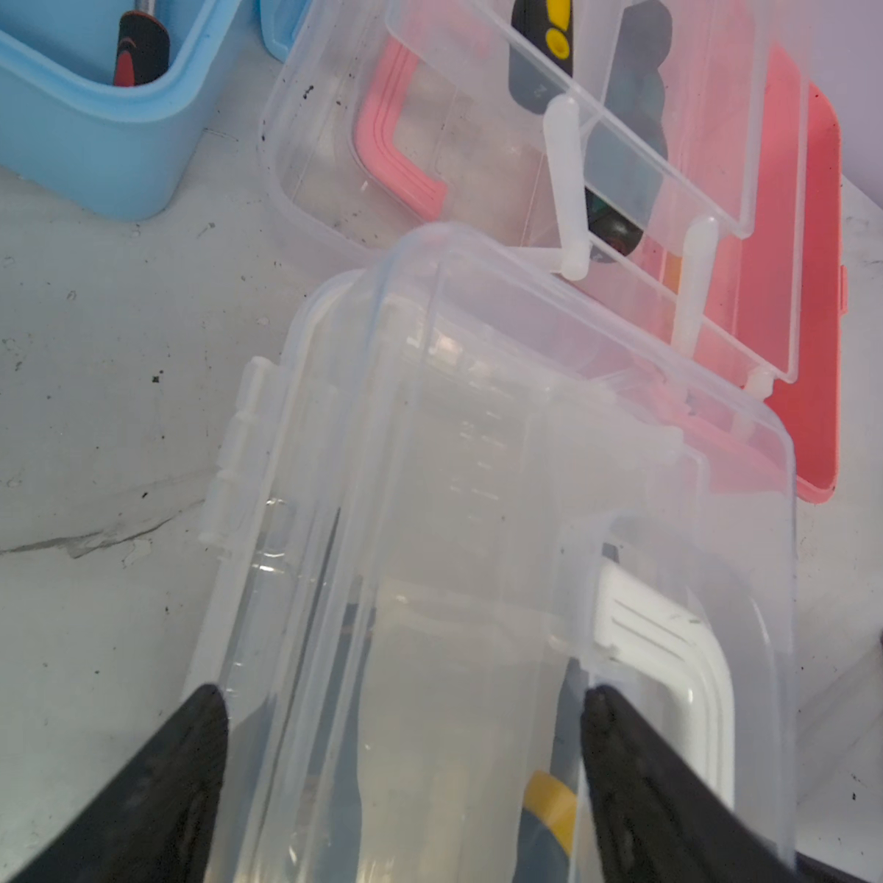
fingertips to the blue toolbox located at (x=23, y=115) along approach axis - 4.3 inches.
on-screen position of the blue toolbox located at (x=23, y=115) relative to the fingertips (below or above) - Above.
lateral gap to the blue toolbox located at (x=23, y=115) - Left 4.5 inches.
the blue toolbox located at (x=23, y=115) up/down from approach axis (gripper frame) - Up 4.0 inches.
